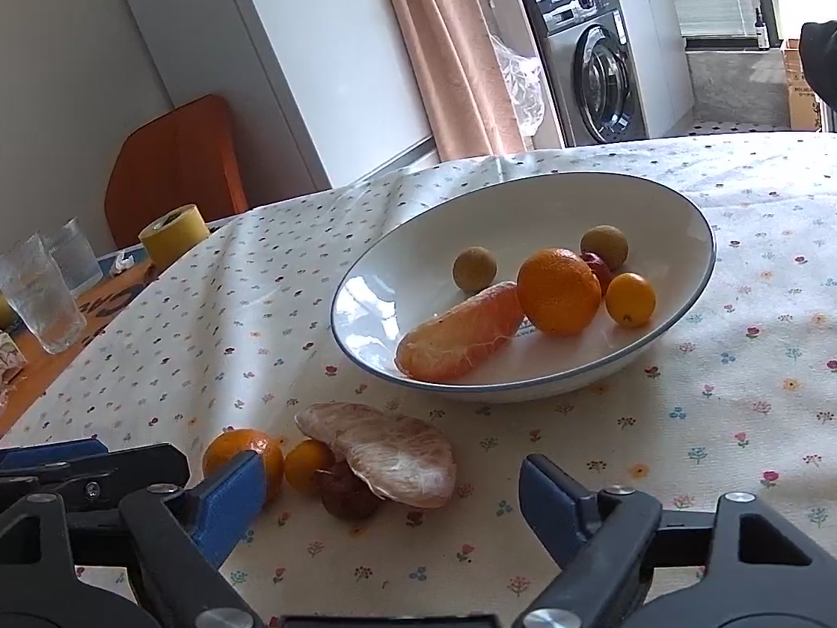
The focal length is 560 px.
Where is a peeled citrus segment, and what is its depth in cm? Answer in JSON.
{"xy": [454, 341], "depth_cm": 25.0}
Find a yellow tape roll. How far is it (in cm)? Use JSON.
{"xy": [176, 233], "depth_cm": 60.9}
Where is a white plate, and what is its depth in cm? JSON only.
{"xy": [400, 284], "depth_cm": 34.1}
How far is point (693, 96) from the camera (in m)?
2.292
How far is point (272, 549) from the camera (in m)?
0.227
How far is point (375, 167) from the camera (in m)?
1.189
